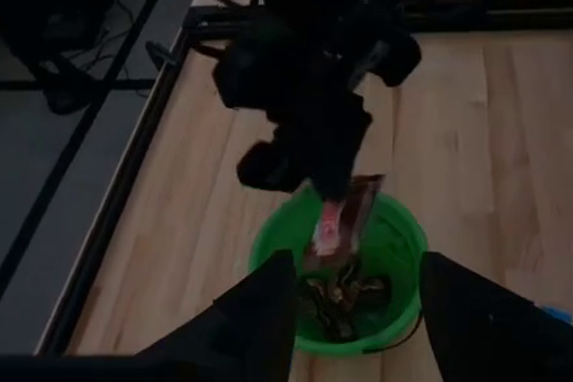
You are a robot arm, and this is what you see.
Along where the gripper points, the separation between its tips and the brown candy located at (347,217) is 16.7 cm.
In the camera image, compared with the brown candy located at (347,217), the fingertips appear lower.
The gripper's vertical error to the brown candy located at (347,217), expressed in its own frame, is 5.2 cm down.
